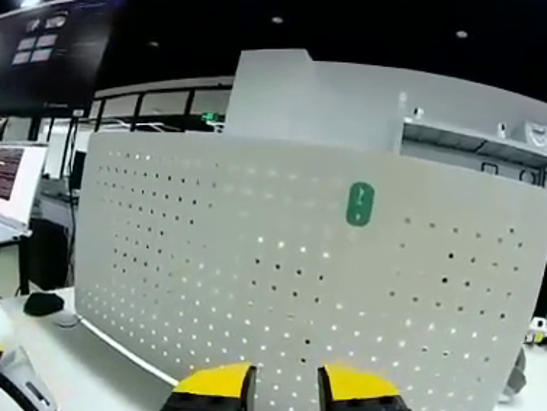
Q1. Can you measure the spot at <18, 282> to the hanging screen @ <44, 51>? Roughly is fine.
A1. They're about 70 centimeters apart.

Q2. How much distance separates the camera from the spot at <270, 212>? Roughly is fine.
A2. 35 centimeters, roughly.

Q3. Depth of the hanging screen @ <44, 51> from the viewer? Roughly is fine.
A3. I'd estimate 56 centimeters.

